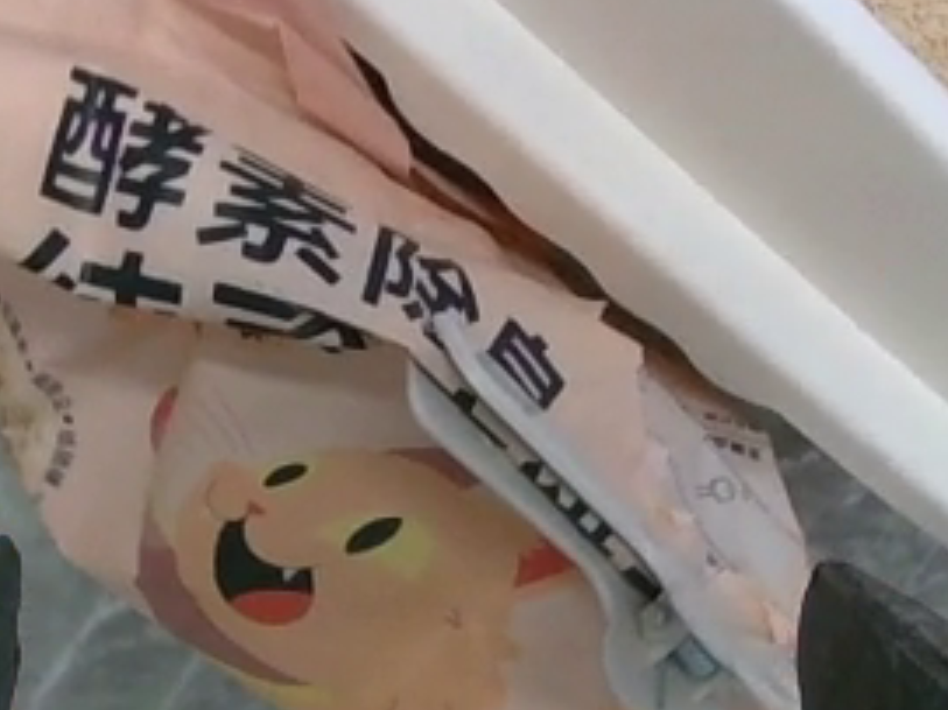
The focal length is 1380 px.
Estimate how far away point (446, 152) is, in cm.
30.1
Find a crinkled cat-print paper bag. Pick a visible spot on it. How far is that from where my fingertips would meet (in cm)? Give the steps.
Where the fingertips would meet: at (406, 578), depth ≈ 14.9 cm
Crinkled cat-print paper bag: at (299, 407), depth ≈ 25.0 cm
Forward = object depth - fingertip depth = 25.0 - 14.9 = 10.1 cm
Right of the fingertips ≈ -2.4 cm
Down from the fingertips ≈ -1.9 cm
Distance = sqrt(forward^2 + right^2 + down^2) = sqrt(10.1^2 + (-2.4)^2 + (-1.9)^2) = 10.6 cm
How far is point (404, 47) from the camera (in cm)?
27.5
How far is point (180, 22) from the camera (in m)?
0.260
